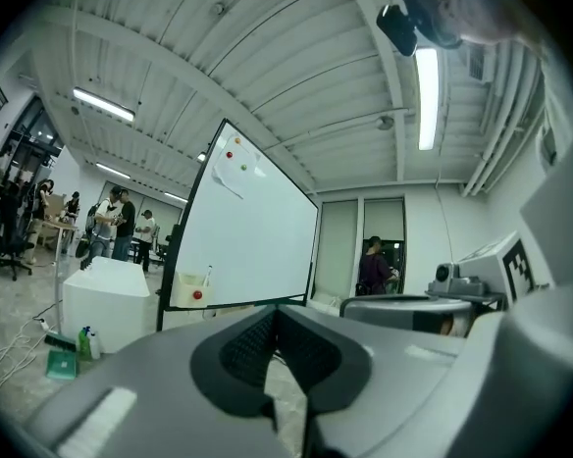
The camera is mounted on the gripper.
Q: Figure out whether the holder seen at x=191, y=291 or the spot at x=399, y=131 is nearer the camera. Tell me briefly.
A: The holder seen at x=191, y=291 is the nearer one.
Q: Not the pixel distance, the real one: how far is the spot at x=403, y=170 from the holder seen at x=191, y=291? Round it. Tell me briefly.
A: Estimated: 2.7 metres.
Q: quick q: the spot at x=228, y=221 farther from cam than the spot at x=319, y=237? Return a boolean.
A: False
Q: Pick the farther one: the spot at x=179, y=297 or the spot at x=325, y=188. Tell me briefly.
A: The spot at x=325, y=188 is further away.
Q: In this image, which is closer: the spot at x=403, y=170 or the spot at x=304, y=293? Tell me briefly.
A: Should be the spot at x=304, y=293.
